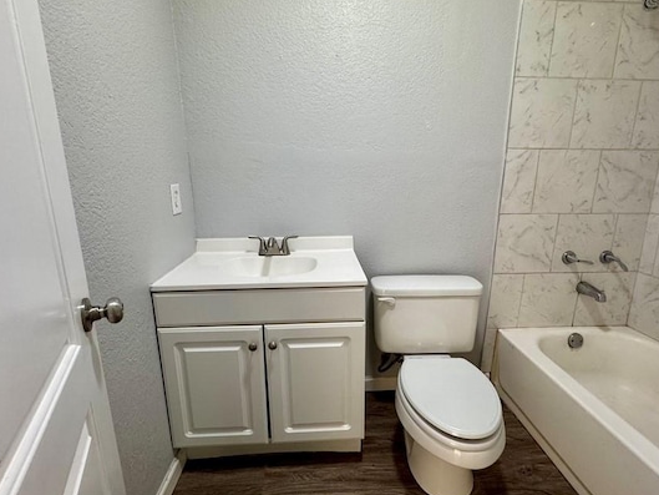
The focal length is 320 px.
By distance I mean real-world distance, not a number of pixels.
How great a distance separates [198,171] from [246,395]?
3.30ft

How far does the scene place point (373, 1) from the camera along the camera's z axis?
4.44 feet

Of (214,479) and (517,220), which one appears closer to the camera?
(214,479)

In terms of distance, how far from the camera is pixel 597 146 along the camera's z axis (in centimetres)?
149

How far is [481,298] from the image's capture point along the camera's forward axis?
1.68m

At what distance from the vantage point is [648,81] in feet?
4.68

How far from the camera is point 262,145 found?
1498mm

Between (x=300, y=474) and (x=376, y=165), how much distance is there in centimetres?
138

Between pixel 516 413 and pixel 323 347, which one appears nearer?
pixel 323 347

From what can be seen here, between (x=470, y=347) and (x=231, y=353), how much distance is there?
42.6 inches

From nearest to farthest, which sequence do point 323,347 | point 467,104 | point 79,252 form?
point 79,252 < point 323,347 < point 467,104

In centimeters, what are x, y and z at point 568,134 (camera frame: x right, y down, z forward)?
(112, -53, 148)

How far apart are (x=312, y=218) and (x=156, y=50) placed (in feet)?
2.97

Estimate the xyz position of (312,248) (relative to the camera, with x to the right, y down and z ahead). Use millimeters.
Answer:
(-86, 3, 1613)

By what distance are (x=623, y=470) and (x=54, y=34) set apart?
6.49ft

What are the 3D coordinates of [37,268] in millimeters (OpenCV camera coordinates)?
(-424, 30, 474)

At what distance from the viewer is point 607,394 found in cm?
156

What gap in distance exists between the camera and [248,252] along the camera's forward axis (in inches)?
63.3

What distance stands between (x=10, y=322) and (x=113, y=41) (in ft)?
2.88

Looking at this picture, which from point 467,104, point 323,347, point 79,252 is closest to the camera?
point 79,252

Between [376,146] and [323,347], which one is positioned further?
[376,146]

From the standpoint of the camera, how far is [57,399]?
493 millimetres

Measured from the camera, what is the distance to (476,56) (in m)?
1.42
